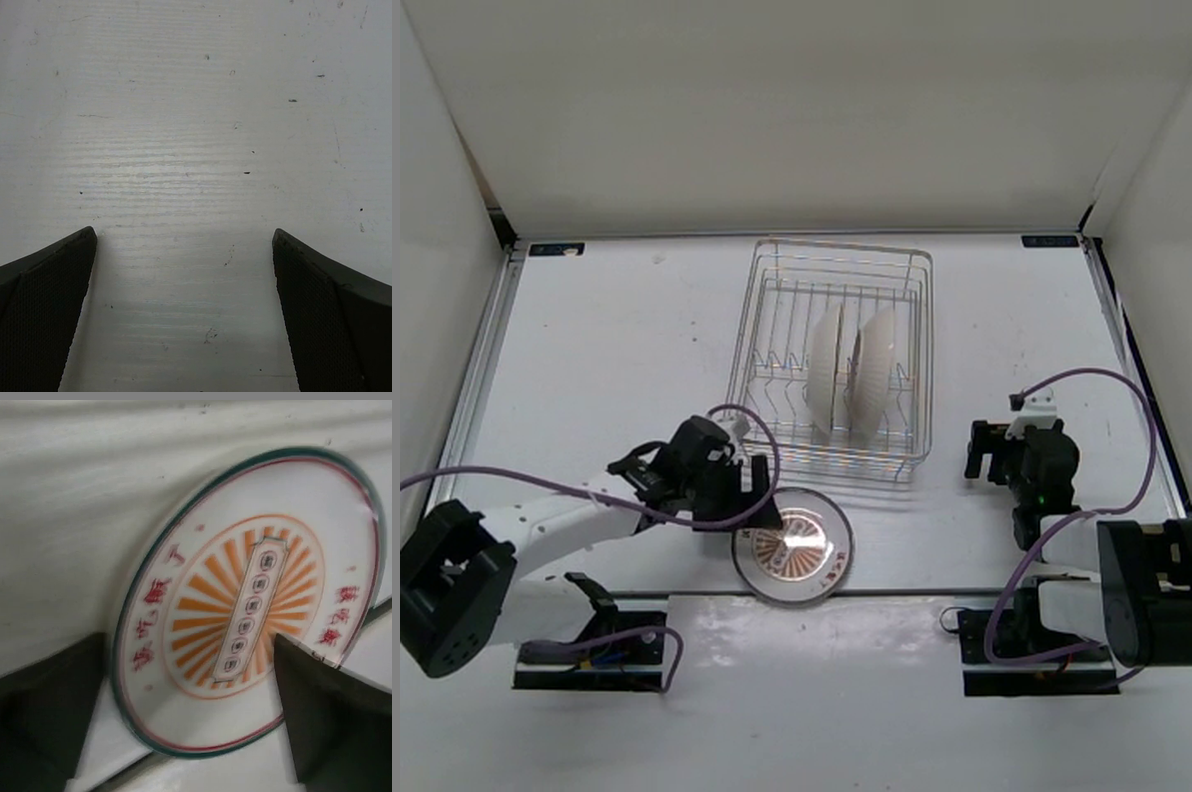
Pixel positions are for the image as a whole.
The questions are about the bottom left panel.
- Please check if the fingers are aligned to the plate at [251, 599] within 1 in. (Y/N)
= N
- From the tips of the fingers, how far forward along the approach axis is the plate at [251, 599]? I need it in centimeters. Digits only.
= 3.5
